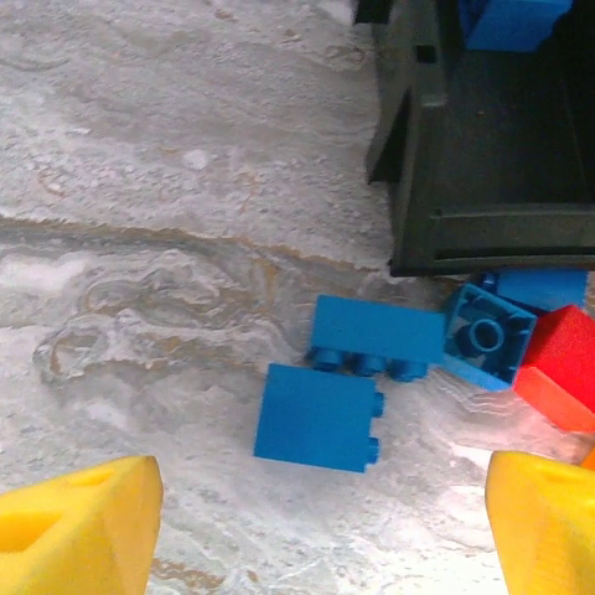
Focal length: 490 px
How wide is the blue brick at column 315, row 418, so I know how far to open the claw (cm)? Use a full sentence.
The span of the blue brick at column 315, row 418 from edge to edge is 3.7 cm.
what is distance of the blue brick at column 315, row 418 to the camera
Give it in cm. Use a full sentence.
The camera's distance to the blue brick at column 315, row 418 comes out to 16.6 cm.
